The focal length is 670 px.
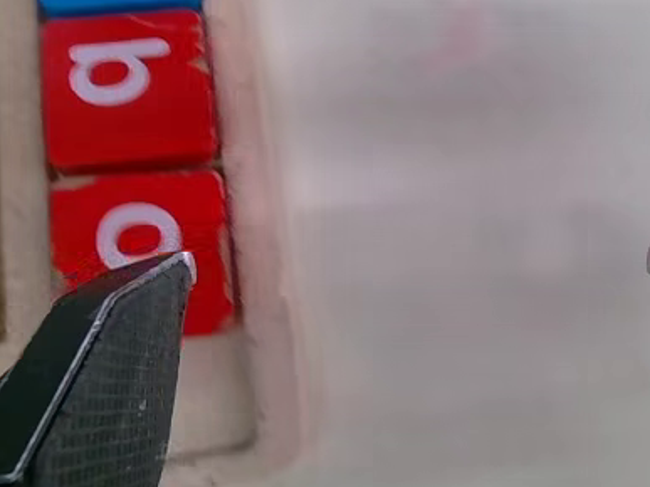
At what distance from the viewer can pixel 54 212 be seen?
12.0 centimetres

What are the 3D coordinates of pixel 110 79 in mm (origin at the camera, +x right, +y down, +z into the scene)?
(-40, -31, 126)

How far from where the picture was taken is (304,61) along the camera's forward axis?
0.14 m

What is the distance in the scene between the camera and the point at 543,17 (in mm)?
144

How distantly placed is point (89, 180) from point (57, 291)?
0.02 meters

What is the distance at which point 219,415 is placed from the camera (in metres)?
0.12

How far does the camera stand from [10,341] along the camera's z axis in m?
0.12

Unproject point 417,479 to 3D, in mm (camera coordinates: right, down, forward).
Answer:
(17, 42, 119)

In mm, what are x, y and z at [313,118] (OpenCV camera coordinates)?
(-2, -25, 134)

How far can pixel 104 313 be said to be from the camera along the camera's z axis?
74 millimetres

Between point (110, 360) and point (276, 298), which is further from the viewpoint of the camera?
point (276, 298)

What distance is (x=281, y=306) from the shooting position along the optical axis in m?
0.12

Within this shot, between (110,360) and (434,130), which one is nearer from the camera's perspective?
(110,360)

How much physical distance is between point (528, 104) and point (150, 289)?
3.61 inches

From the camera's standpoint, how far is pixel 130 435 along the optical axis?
76 mm

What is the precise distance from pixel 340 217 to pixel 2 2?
0.258 feet

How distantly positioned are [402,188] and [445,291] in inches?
0.88

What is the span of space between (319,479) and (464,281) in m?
0.05

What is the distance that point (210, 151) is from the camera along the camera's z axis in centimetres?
12.7

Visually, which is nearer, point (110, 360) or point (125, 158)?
point (110, 360)
